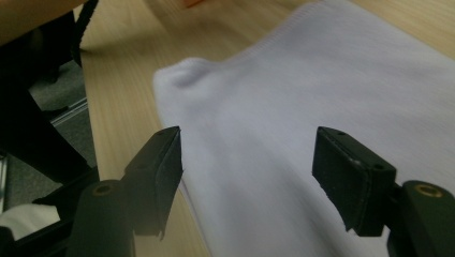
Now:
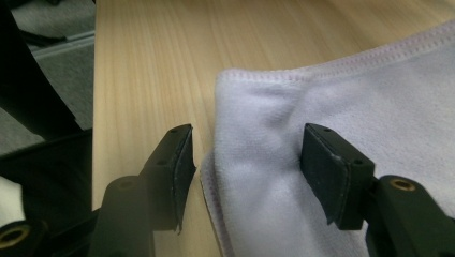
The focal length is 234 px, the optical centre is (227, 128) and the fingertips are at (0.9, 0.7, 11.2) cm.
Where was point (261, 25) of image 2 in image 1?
[188, 51]
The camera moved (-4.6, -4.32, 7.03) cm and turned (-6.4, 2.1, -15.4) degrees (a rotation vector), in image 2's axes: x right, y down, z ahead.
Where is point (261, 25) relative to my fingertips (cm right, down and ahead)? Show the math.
In image 1: (188, 51)
Lens distortion: small
Without the rotation = (188, 51) rotated by (6.4, -2.1, 15.4) degrees = (204, 11)
Shift in x = 204 - 261 = -57 px
Pixels from centre = 204 - 227 = -23 px
Depth = (focal length × move right - pixels from centre × move ahead) / shift = (234 × (-4.6) - (-23) × 7.03) / (-57) = (-1076.4 - (-161.69)) / (-57) = -914.71 / (-57) = 16.0 cm
Right of the camera = (x - centre x) × depth / focal length = (261 - 227) × 16.0 / 234 = 2.3 cm
Down from the camera = (y - centre y) × depth / focal length = (25 - 128) × 16.0 / 234 = -7.0 cm
Offset = (right, down, depth) - fingertips = (2.3, -7.0, 16.0) - (0.9, 0.7, 11.2) = (1.4, -7.7, 4.8) cm
Between the fingers? no
